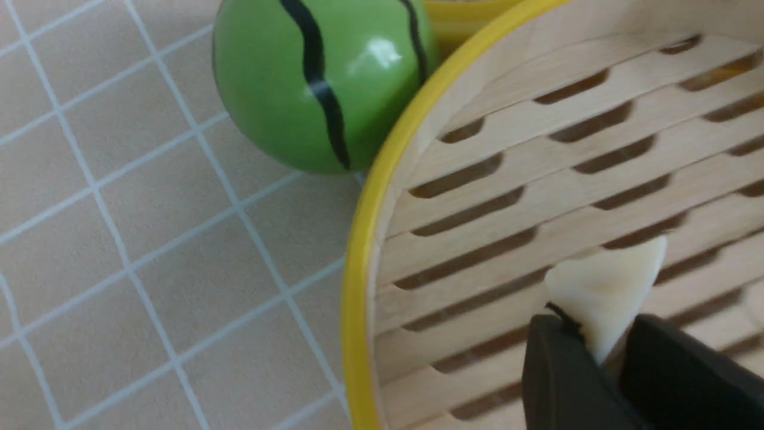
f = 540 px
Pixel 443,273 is 3.8 centimetres above the counter.
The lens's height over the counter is 20.7 centimetres.
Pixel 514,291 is 4.1 centimetres above the counter.
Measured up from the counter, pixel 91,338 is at 0.0 centimetres.
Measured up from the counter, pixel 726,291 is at 3.3 centimetres.
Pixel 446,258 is 3.9 centimetres above the counter.
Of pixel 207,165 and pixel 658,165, pixel 658,165 is higher.
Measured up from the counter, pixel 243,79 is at 6.5 centimetres.
